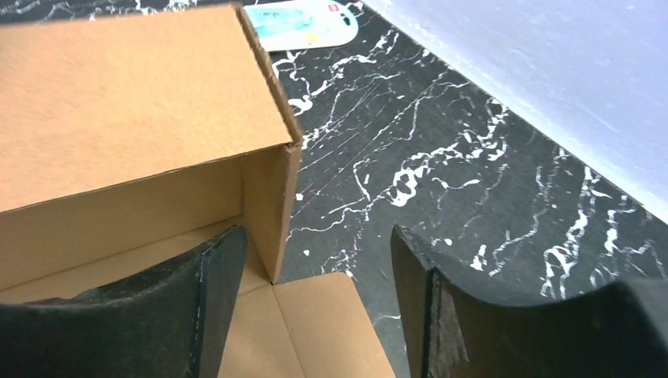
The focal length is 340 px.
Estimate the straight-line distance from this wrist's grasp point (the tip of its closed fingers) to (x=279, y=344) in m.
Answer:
0.129

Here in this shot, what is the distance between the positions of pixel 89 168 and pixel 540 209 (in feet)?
1.210

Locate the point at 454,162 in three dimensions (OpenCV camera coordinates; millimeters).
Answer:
(120, -30, 342)

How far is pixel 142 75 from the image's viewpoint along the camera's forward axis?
0.097m

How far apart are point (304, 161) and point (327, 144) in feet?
0.095

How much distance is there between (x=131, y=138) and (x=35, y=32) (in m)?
0.047

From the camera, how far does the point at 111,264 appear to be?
237 mm

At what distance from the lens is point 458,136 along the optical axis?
0.359 metres

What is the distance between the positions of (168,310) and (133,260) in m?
0.196

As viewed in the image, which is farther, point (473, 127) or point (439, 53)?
point (439, 53)

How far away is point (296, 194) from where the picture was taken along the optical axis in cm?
29.1

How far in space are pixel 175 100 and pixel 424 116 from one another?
30.5 centimetres

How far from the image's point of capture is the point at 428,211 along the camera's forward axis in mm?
310

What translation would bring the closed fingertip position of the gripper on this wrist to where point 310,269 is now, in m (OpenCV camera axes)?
(-0.011, 0.042, 0.116)

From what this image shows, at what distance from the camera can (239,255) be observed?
0.446ft

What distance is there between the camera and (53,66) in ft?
0.304

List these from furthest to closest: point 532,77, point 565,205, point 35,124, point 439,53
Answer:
1. point 439,53
2. point 532,77
3. point 565,205
4. point 35,124

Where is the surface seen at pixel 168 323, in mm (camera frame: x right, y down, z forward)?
(-38, 30, 78)

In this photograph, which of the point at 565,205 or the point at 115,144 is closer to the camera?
the point at 115,144

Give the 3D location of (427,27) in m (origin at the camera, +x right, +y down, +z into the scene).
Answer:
(0.114, -0.202, 0.417)

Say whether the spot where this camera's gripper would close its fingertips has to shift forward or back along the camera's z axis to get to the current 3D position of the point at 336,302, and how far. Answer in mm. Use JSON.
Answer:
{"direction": "forward", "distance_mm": 108}

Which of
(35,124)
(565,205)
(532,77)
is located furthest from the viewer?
(532,77)

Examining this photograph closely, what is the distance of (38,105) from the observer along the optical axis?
8.7 cm

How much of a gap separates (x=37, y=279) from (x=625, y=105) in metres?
0.526

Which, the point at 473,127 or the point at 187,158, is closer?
the point at 187,158

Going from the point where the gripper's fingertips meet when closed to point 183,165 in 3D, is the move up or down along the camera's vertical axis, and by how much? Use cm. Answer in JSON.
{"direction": "up", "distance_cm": 2.4}

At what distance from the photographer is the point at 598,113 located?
14.18 inches
